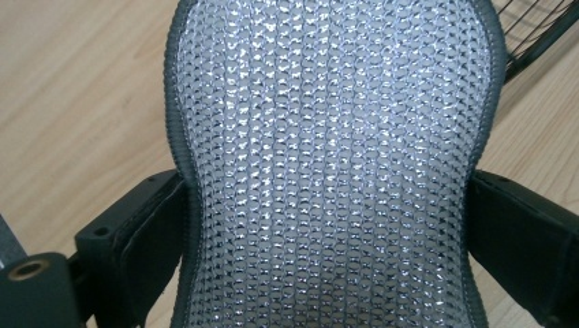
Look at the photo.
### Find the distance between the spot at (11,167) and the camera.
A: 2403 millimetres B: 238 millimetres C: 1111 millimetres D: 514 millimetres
B: 238 millimetres

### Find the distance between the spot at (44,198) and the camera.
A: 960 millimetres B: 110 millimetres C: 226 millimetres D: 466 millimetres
C: 226 millimetres

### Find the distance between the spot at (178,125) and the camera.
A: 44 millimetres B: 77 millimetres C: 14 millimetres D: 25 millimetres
B: 77 millimetres

